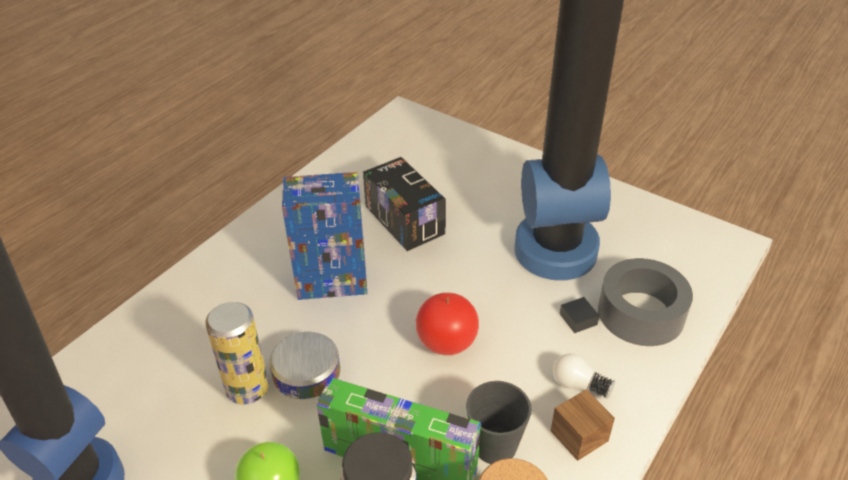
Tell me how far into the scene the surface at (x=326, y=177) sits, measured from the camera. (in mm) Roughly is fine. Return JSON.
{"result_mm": 1013}

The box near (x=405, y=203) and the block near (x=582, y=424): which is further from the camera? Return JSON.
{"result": "box"}

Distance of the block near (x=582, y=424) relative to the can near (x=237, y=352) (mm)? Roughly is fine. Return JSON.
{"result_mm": 395}

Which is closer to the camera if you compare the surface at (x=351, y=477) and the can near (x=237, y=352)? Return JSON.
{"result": "surface at (x=351, y=477)"}

